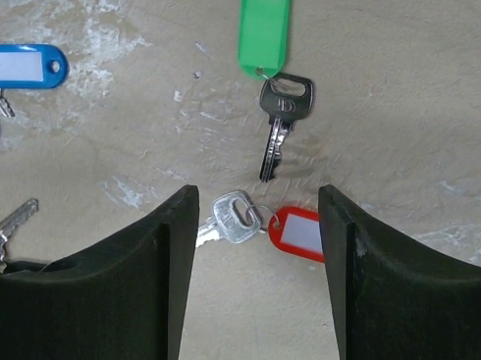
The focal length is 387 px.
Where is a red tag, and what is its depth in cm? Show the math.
Position in the image: (300, 234)
Endpoints: (293, 254), (306, 208)
Apparent size = sqrt((306 - 293)^2 + (254 - 208)^2) = 48 px
Physical size: about 2.3 cm
Distance = focal length * physical size / apparent size = 387 * 2.3 / 48 = 18.5 cm
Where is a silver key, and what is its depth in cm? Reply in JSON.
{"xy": [235, 217], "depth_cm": 19.1}
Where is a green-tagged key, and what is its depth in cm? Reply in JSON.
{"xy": [265, 22], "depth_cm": 17.5}
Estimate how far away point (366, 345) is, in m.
0.081
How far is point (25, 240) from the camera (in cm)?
21.0
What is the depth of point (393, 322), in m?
0.065
